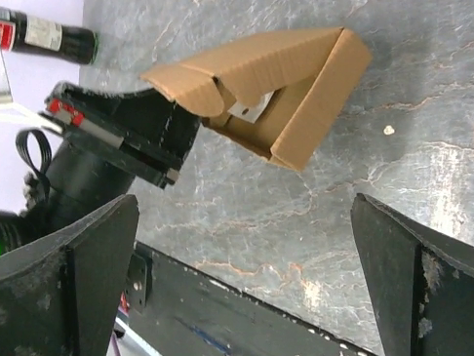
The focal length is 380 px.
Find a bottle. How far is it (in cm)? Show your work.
Position in the image: (26, 33)
Edge pixels: (11, 50), (21, 11)
Apparent size = sqrt((21 - 11)**2 + (50 - 11)**2) = 40 px
True size ~ 6.1 cm
Depth = focal length * true size / apparent size = 380 * 6.1 / 40 = 58.0 cm
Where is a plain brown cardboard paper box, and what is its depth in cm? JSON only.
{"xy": [312, 67], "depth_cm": 21.0}
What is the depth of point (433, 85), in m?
0.23
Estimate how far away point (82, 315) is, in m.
0.10
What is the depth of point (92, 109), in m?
0.25
